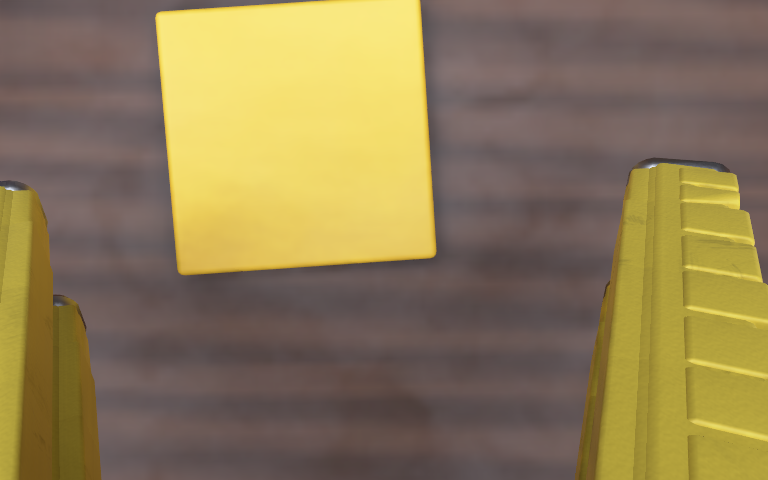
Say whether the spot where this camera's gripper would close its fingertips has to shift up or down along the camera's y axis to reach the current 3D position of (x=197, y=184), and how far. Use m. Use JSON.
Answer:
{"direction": "up", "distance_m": 0.019}

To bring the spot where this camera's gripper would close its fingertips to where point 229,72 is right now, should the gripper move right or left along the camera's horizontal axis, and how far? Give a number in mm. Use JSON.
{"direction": "left", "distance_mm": 34}

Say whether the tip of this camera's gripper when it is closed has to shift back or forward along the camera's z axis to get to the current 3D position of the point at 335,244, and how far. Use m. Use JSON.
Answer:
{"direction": "forward", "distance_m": 0.039}

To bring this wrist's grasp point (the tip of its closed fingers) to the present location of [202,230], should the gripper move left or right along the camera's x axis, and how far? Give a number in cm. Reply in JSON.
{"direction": "left", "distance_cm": 4.2}

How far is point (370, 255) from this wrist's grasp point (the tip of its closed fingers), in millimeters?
40

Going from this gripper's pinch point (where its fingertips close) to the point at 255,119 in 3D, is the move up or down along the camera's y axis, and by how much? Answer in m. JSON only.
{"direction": "up", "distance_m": 0.037}

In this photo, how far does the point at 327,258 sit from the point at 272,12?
0.235 ft

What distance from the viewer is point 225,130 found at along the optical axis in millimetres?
184

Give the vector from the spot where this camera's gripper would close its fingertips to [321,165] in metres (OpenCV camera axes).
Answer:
(-0.008, -0.024, 0.038)

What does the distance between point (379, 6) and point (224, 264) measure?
0.09m

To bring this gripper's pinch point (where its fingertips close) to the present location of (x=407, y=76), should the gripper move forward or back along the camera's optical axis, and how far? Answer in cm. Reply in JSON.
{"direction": "forward", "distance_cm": 3.7}

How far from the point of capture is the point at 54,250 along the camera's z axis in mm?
193

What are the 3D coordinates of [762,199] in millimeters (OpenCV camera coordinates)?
(115, -12, 194)

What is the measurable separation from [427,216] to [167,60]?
8.6 centimetres

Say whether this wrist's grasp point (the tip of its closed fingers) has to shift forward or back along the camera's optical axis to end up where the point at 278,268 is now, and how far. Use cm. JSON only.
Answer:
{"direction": "forward", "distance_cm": 4.1}

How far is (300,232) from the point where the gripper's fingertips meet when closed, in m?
0.04

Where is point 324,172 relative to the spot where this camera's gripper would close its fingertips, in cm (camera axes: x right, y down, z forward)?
(-0.7, -2.2, 3.8)

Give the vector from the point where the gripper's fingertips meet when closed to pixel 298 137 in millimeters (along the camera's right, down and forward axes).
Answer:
(-14, -32, 37)

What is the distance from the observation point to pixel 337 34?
0.598 ft

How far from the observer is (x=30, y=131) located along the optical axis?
0.19 metres
